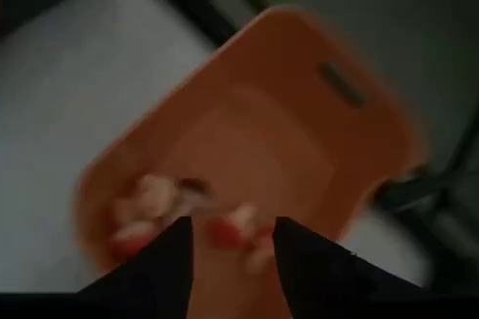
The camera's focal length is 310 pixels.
Question: What's the grasp width for the red radish near <230, 228> (mm)?
Answer: Maybe 26 mm.

Question: Could you tell me how long the red radish near <230, 228> is in the real world (mm)?
Answer: 36 mm end to end.

